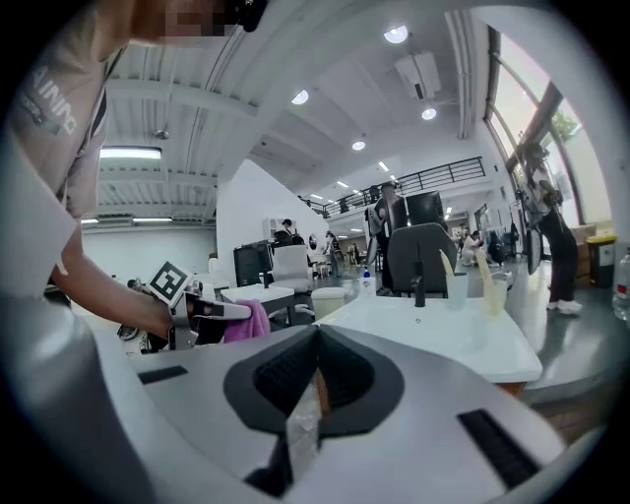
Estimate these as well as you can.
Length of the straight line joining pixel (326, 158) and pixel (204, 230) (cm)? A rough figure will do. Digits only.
652
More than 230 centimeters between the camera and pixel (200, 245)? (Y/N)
Y.
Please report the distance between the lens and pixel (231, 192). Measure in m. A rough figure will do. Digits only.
2.57
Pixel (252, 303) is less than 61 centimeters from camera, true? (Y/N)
Y.
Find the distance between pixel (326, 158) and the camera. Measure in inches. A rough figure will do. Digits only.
273
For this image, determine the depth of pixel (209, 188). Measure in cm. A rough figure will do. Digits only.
292
